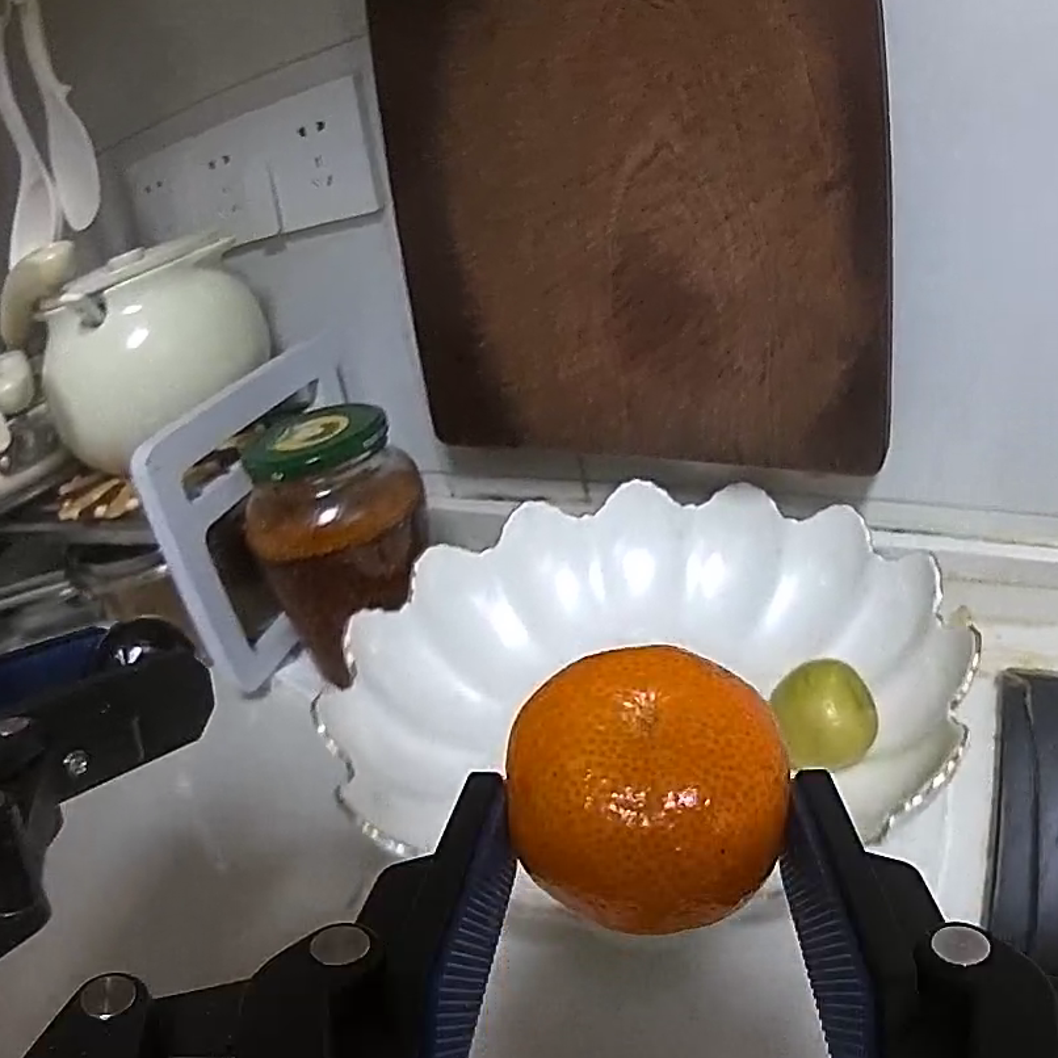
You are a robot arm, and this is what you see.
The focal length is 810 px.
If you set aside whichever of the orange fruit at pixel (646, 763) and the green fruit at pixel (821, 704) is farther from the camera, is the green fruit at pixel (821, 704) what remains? no
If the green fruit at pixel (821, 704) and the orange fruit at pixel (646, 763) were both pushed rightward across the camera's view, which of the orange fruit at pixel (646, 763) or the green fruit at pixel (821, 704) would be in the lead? the green fruit
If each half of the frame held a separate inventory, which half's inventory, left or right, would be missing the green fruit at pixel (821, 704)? left
